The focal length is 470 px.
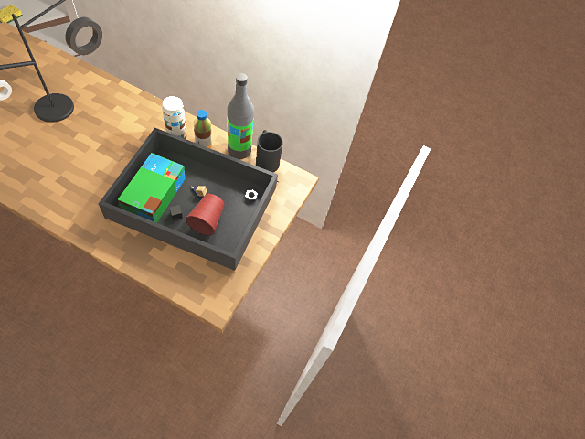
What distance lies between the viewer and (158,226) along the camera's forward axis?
124.0 centimetres

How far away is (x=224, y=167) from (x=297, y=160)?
564mm

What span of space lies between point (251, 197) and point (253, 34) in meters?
0.558

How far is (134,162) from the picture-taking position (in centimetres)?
134.3

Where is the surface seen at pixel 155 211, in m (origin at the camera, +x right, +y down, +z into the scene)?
(-0.374, -0.021, 1.284)

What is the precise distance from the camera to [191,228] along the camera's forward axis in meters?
1.318

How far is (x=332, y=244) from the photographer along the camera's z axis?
220.6 centimetres

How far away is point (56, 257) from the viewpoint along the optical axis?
6.614 ft

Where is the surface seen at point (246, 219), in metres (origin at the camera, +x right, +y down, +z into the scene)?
(-0.134, -0.001, 1.366)

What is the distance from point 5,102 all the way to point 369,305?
5.151 feet

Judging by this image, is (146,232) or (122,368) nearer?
(146,232)

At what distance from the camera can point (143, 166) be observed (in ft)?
4.393

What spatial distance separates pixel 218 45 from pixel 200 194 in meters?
0.615

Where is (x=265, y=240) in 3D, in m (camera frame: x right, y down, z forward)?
(-0.077, 0.061, 1.340)

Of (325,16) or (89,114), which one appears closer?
(325,16)

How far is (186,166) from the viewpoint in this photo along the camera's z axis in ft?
4.715

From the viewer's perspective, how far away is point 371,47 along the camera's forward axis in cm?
136.7

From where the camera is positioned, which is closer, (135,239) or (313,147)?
(135,239)

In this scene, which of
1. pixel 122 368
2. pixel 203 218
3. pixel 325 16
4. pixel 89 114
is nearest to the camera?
pixel 203 218

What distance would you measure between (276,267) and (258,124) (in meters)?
0.642

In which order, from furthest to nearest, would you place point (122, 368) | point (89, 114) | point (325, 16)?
1. point (122, 368)
2. point (89, 114)
3. point (325, 16)

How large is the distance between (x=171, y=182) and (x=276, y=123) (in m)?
0.631

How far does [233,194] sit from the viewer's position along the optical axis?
140.5cm
